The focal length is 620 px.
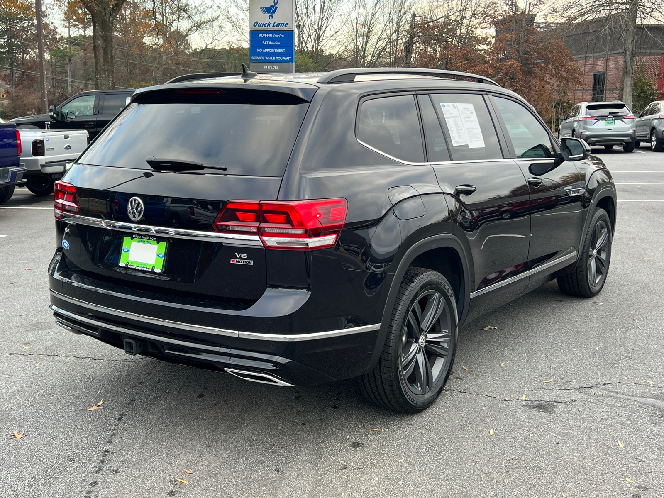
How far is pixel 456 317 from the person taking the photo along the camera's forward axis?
3.62 m

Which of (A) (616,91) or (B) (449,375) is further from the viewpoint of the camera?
(A) (616,91)

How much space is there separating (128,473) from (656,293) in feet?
16.1

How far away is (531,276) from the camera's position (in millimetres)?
4445

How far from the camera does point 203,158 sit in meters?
2.89

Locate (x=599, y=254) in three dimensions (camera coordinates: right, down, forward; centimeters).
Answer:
(246, 5, 566)

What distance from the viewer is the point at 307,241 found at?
265 cm

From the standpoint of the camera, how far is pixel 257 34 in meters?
14.1

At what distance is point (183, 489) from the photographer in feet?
8.81

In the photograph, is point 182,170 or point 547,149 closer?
point 182,170

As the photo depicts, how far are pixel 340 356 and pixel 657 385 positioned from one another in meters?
2.16

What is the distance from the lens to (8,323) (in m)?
4.85

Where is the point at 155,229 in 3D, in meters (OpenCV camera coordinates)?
(-0.82, -0.09, 2.86)

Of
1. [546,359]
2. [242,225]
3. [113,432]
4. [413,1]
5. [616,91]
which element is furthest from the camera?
[616,91]

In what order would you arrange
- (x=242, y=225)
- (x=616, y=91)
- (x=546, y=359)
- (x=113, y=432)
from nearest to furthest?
(x=242, y=225) → (x=113, y=432) → (x=546, y=359) → (x=616, y=91)

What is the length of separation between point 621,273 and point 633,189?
724 centimetres

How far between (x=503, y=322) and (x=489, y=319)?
4.9 inches

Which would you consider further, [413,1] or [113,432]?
[413,1]

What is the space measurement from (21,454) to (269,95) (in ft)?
6.88

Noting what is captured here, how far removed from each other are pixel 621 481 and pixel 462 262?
1.38 metres

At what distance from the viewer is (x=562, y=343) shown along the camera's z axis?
4.47 meters

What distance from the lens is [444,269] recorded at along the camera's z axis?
366 centimetres

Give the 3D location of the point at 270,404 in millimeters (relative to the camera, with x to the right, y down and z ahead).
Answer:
(-352, 886, 3520)
